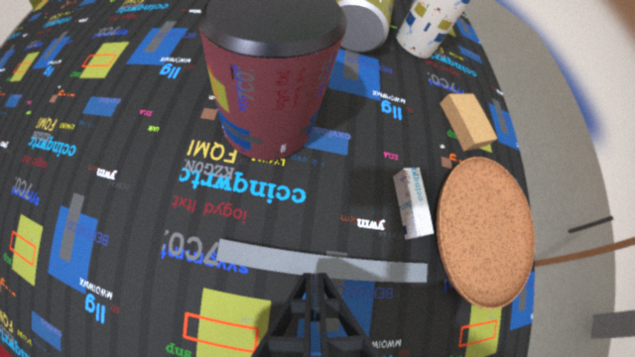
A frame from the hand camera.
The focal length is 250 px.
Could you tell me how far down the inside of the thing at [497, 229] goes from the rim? 0.016 m
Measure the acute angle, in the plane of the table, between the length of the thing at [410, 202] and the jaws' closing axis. 84 deg
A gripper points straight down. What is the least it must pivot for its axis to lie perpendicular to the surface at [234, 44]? 45 deg
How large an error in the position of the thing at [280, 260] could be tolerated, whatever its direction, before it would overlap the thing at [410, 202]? 0.019 m
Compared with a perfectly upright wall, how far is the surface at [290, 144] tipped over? 0 deg
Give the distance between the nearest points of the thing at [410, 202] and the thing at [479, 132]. 0.085 m
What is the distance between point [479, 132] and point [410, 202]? 0.128 m
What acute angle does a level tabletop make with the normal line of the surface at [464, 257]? 90 deg
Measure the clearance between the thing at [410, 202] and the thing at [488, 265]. 0.006 m
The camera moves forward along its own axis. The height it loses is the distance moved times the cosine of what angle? 23 deg
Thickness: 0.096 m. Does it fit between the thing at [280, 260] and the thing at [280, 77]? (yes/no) No
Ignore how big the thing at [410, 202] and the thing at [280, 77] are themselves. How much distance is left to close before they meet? 0.077 m
